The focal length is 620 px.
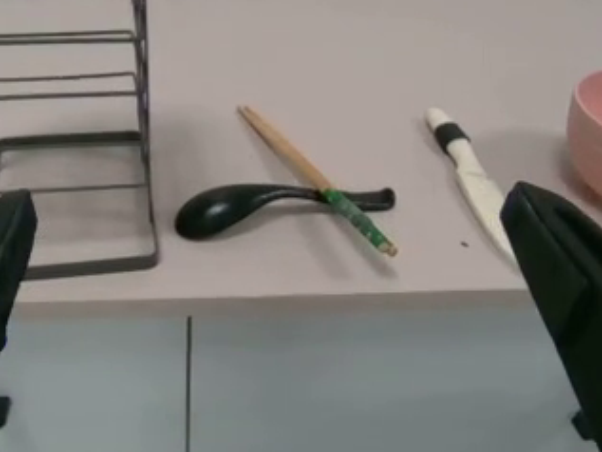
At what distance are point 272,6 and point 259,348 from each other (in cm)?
48.4

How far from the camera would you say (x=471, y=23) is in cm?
78.3

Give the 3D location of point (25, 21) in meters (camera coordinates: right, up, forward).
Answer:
(-0.308, 0.229, 0.665)

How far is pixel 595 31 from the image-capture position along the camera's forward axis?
805mm

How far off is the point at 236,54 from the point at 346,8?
202 millimetres

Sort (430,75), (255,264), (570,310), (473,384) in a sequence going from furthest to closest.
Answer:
(430,75) > (473,384) > (255,264) > (570,310)

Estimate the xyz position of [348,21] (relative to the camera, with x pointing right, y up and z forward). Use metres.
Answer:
(0.053, 0.240, 0.745)

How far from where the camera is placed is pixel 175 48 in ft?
2.12

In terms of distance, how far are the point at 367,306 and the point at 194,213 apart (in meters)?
0.13

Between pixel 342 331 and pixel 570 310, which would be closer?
pixel 570 310

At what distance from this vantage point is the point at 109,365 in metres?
0.42

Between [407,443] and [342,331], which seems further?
[407,443]

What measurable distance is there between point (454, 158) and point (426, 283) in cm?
15.1

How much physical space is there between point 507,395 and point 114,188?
359 millimetres

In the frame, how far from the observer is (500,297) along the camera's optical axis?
419 mm

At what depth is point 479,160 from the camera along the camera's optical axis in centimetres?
53.9

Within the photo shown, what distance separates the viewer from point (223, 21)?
71.1 centimetres

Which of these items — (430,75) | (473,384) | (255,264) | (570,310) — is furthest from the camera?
(430,75)

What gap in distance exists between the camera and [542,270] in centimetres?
12.0

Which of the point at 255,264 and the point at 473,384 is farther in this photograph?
the point at 473,384

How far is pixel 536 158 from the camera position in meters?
0.55

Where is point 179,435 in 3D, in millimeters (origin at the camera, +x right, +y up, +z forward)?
(-100, -172, 493)

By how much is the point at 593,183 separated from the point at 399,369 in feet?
0.66
